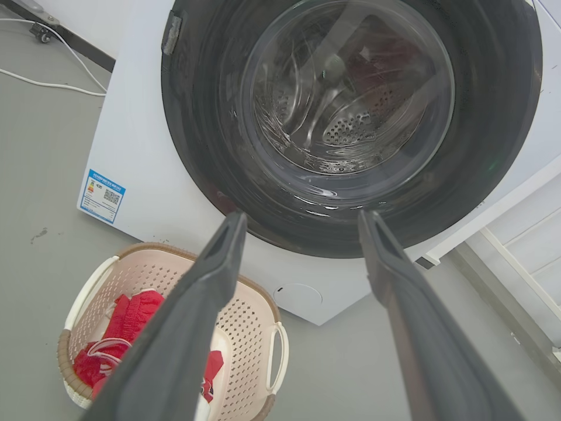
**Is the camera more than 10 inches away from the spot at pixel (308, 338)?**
Yes.

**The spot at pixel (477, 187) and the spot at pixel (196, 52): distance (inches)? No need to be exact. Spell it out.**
Seventeen inches.

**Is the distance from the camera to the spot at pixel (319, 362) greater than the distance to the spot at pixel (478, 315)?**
No.

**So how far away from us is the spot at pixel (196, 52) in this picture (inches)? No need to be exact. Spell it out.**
Fourteen inches.

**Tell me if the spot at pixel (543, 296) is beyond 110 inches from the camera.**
No.

